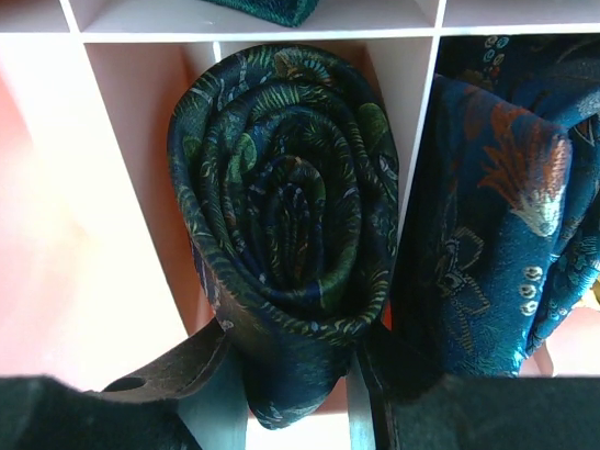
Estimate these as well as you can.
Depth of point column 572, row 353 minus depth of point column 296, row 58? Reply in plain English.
Around 4.6 centimetres, I think.

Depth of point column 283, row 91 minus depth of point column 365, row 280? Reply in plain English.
Around 2.3 centimetres, I think.

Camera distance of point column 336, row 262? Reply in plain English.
Somewhere near 9.5 centimetres.

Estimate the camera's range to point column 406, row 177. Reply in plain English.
10.4 centimetres from the camera.

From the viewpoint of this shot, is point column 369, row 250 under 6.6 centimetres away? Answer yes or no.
No.

